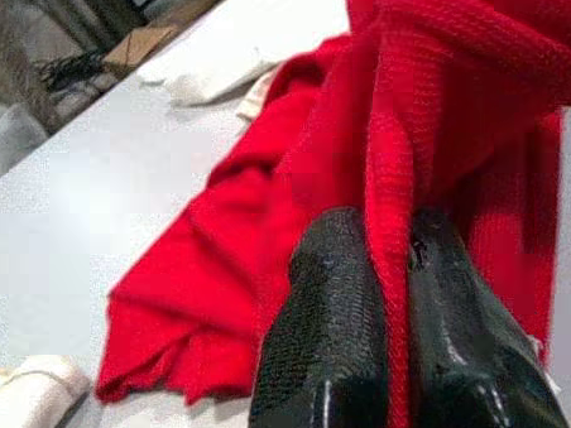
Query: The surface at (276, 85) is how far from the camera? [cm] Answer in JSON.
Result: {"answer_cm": 35.3}
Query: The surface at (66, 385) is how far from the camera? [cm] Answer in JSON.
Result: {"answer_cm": 29.2}
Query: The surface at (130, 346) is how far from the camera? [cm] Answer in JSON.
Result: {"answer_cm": 28.2}
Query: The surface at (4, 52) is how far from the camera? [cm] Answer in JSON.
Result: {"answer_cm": 117.4}
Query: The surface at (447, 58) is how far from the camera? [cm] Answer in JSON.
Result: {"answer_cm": 7.0}
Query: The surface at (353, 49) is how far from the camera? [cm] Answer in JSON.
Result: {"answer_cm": 9.5}
